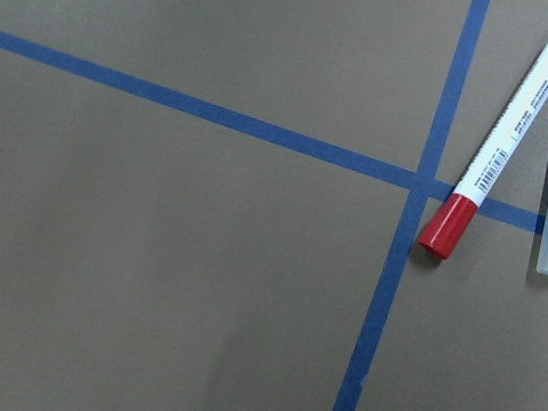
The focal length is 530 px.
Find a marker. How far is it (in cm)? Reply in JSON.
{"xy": [442, 233], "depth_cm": 25.7}
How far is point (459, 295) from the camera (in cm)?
26.0
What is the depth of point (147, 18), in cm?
31.0
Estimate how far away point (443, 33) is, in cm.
30.0
